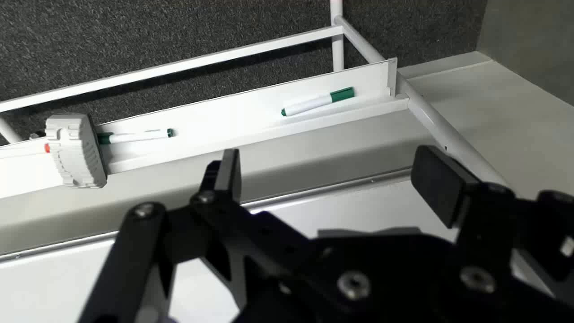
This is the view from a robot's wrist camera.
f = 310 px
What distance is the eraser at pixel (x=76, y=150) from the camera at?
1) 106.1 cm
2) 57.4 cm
2
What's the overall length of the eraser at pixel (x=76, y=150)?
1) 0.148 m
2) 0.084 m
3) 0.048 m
1
